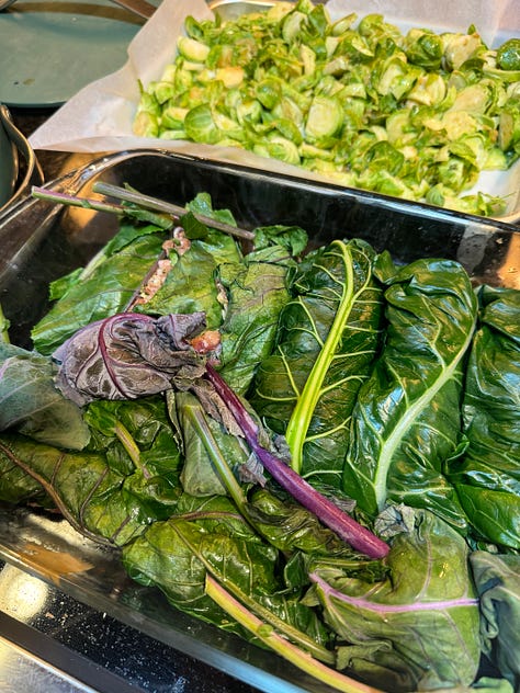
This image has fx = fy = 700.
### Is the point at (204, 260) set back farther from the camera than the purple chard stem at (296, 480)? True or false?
True.

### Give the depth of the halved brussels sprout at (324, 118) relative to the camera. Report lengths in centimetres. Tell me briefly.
Roughly 51.7 cm.

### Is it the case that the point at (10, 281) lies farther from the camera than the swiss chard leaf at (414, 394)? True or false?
True.

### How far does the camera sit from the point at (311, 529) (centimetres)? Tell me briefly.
The camera is 29.0 cm from the point at (311, 529).

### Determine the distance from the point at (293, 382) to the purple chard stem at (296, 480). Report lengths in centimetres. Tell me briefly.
About 5.0 cm apart.

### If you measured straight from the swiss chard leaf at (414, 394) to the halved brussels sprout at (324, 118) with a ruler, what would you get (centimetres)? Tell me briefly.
Looks like 28.5 cm.

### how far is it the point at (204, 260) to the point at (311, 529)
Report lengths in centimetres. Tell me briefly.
Approximately 17.3 cm.

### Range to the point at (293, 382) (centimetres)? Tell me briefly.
33.2 cm.

